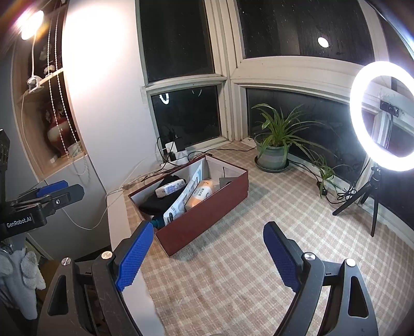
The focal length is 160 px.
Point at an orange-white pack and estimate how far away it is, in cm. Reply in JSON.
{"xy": [200, 194], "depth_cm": 40.4}
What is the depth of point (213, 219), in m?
0.417
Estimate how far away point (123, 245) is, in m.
0.080
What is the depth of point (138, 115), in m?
0.565
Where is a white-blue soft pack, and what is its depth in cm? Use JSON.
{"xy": [181, 204], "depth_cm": 36.3}
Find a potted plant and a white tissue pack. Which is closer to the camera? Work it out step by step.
Potted plant: pixel (271, 155), depth ≈ 55.5 cm
White tissue pack: pixel (171, 188), depth ≈ 41.9 cm
Depths: 41.9 < 55.5
Answer: white tissue pack
